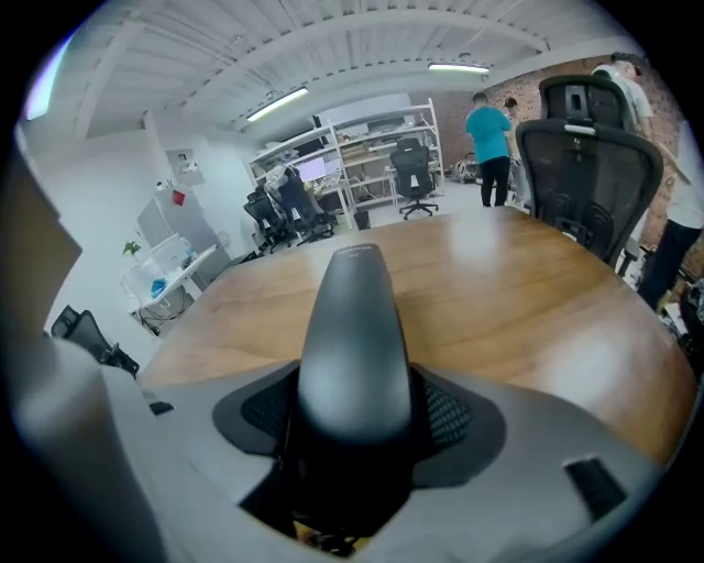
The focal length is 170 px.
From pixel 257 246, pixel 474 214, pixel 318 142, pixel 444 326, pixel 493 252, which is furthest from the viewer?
pixel 318 142

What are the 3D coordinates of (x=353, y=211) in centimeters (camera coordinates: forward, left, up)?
(291.0, -0.4, 123.0)

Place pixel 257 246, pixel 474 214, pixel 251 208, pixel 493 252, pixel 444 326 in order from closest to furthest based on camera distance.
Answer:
pixel 444 326, pixel 493 252, pixel 474 214, pixel 251 208, pixel 257 246

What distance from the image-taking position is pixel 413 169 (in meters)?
1.728

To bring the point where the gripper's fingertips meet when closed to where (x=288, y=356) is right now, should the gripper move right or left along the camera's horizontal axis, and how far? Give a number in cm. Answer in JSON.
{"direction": "left", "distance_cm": 6.5}

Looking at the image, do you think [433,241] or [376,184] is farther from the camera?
[376,184]

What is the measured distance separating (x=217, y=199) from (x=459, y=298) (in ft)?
9.664

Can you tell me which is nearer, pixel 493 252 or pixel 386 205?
pixel 493 252

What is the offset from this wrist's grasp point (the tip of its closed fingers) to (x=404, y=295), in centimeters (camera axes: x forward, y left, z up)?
(9.6, -7.1, 3.2)

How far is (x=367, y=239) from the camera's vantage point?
0.374 meters

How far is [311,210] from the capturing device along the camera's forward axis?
1.980 m

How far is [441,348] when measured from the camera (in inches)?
5.28

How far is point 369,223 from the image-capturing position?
7.244ft

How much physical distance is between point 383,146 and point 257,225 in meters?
2.695

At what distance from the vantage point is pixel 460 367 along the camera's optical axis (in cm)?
11.4

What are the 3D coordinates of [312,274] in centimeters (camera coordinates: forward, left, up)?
(30.7, 7.7, 0.8)

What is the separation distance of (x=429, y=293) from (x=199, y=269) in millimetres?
1870

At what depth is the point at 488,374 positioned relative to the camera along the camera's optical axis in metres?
0.100

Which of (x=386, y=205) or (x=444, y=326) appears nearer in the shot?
(x=444, y=326)

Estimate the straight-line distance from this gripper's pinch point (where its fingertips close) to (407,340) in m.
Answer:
0.076

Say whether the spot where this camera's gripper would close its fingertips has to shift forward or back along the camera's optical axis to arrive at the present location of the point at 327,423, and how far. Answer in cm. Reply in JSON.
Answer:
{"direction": "back", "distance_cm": 4.0}

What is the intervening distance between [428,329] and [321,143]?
516.2 centimetres

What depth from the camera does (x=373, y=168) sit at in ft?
9.453

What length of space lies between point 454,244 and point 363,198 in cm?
319.0

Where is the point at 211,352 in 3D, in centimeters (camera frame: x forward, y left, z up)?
(19.7, 22.0, -11.5)

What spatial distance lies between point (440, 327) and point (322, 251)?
1.002ft

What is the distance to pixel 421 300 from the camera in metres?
0.187
